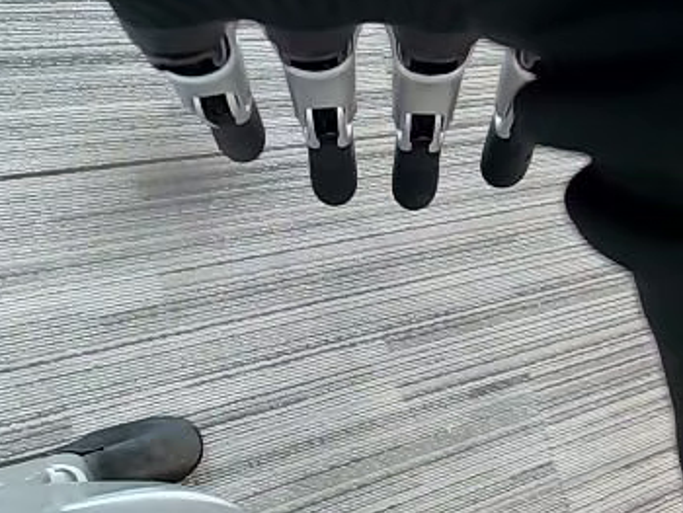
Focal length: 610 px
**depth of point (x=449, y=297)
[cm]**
Approx. 63.6 cm

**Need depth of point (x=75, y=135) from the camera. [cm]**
Approx. 55.5 cm

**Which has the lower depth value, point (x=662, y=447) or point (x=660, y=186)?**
Point (x=660, y=186)

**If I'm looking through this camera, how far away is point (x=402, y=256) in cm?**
Approx. 62.6 cm

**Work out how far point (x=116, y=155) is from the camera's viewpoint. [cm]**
Approx. 56.1 cm

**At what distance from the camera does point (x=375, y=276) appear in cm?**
Approx. 61.5 cm

